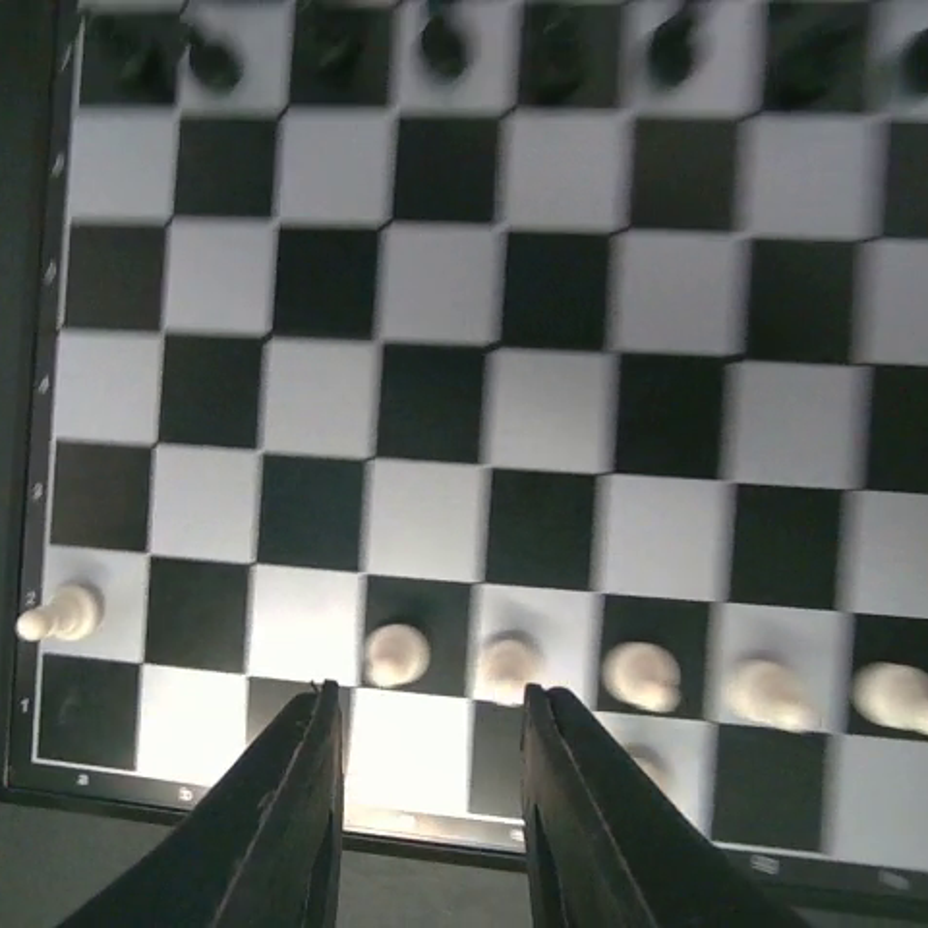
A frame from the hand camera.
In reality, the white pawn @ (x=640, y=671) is 0.018 m wide.
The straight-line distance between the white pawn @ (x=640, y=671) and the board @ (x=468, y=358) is 0.093 m.
